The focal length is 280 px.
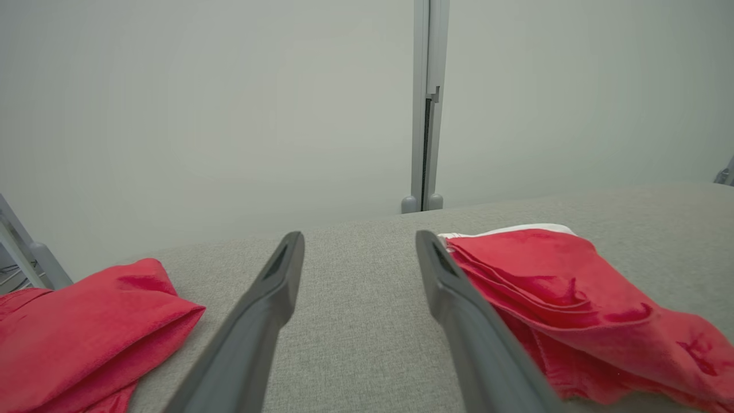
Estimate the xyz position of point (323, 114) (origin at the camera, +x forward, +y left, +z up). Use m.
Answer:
(0.618, 0.097, 0.232)

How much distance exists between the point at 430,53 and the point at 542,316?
601mm

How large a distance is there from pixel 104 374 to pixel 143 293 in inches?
2.38

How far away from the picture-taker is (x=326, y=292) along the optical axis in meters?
0.274

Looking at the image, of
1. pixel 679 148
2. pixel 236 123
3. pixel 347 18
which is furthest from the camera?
pixel 679 148

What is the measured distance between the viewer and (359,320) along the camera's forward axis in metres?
0.241

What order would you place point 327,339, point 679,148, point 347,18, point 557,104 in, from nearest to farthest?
point 327,339
point 347,18
point 557,104
point 679,148

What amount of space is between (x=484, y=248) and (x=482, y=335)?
0.586 feet

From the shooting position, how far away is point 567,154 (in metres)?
0.743

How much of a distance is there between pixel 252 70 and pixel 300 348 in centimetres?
55.3

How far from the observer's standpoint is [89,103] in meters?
0.537

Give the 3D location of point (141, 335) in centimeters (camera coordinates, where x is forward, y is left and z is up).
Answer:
(19.1, 15.8, -8.1)

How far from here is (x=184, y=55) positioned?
527 millimetres

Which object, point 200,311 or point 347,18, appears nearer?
point 200,311

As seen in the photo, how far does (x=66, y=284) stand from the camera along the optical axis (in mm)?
712

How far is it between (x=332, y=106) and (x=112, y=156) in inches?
19.48

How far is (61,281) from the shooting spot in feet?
2.292

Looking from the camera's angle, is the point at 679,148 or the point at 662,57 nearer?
the point at 662,57

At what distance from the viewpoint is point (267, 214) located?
0.714 metres

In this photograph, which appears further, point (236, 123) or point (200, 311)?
point (236, 123)

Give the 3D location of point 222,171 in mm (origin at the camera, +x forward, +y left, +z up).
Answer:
(646, 335, 111)

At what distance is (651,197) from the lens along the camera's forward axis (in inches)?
16.60

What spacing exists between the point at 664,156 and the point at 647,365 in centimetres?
103.5
